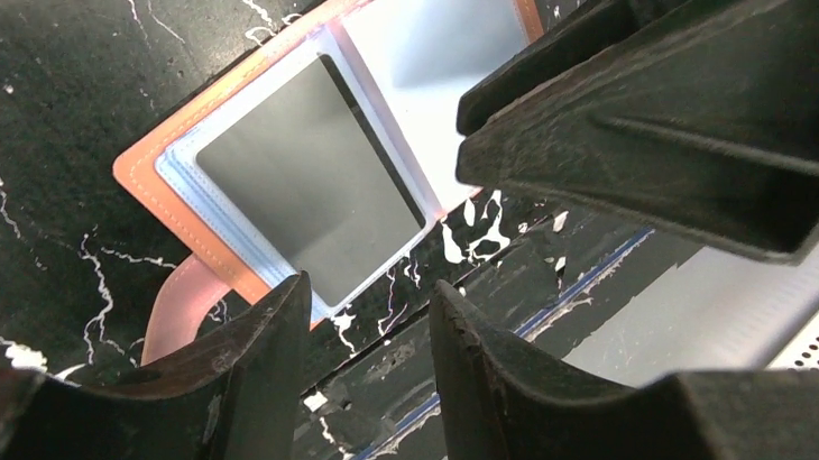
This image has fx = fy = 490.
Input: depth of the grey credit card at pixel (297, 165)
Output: 0.164 metres
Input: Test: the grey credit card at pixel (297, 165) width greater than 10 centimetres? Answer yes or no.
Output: No
